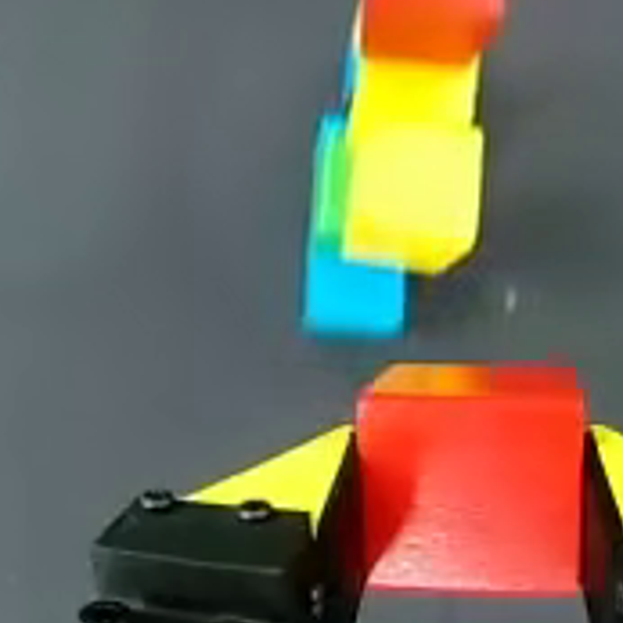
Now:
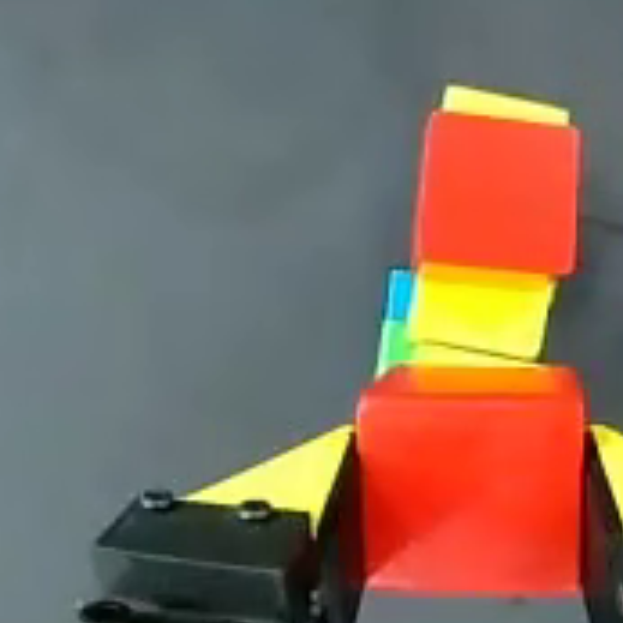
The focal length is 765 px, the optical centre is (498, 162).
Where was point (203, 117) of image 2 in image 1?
[134, 25]
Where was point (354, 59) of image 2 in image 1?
out of view
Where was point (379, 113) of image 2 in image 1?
[295, 17]
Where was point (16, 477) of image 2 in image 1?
out of view
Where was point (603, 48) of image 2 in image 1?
out of view
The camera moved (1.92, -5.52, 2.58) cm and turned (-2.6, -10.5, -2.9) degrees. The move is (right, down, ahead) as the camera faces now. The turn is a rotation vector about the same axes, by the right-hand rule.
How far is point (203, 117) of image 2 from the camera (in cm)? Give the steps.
In image 1: (134, 25)
Lens distortion: too large to triangulate
Estimated depth ~ 26.0 cm
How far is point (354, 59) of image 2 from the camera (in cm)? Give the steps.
In image 1: out of view, so can't triangulate
Estimated depth ~ 27.3 cm
